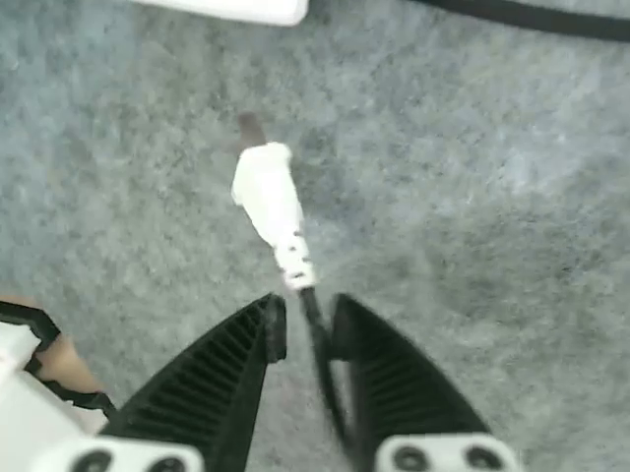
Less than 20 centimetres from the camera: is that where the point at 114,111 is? Yep.
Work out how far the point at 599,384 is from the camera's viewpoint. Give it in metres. 0.168 metres.
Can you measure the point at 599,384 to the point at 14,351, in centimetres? 23.6 centimetres.
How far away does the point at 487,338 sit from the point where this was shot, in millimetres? 163 millimetres.
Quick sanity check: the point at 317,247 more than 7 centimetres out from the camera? Yep.
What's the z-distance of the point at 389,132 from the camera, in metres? 0.130 metres.
